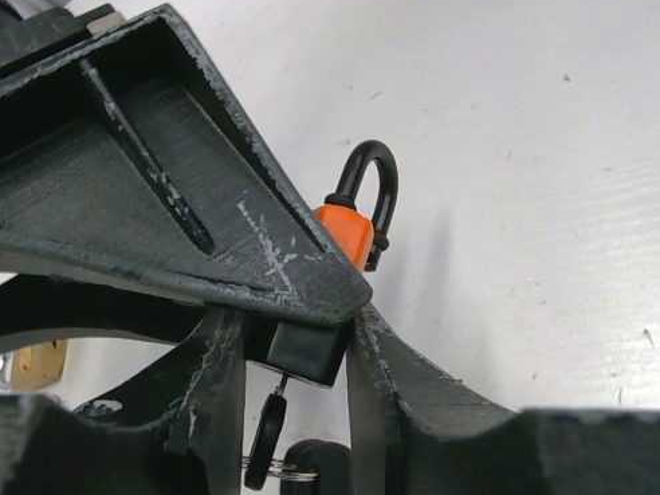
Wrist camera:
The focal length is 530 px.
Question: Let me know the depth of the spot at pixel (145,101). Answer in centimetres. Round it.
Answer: about 12 cm

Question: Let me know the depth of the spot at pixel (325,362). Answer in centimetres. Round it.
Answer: about 12 cm

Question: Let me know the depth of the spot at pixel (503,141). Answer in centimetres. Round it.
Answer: about 22 cm

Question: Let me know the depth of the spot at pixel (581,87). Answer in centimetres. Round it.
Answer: about 21 cm

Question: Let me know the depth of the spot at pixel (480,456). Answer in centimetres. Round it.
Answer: about 4 cm

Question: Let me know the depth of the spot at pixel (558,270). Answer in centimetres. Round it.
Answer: about 19 cm

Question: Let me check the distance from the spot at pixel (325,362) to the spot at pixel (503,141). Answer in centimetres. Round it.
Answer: about 15 cm

